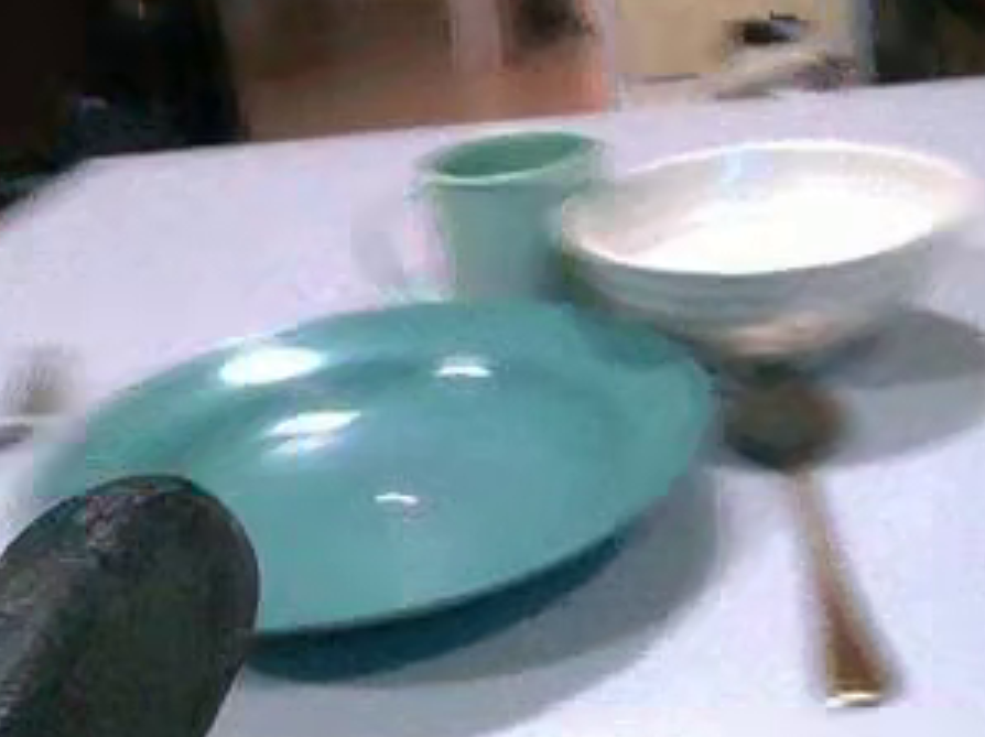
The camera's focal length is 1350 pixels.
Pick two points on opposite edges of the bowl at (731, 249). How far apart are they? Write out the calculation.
Actual size ≈ 14.1 cm
Edges: (563, 249), (943, 249)
Apparent size = 943 - 563 = 380 px
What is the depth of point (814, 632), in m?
0.369
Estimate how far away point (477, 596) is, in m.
0.397
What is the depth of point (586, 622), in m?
0.383
